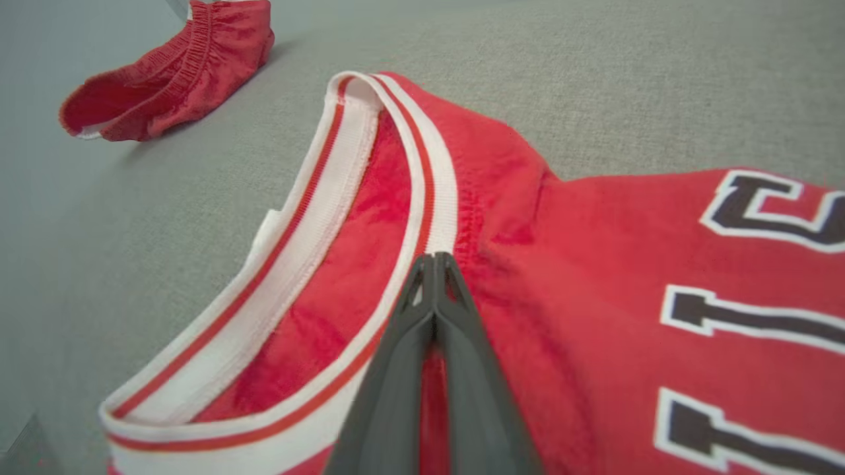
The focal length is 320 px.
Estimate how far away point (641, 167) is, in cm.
12.9
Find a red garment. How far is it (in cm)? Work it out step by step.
Position in the image: (162, 91)
Edges: (154, 48), (204, 115)
Span in pixels = sqrt((204 - 154)^2 + (115 - 48)^2) = 84 px
Physical span ≈ 7.2 cm
Depth = focal length * physical span / span in pixels = 320 * 7.2 / 84 = 27.4 cm
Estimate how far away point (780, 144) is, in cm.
11.6
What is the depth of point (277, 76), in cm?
31.1
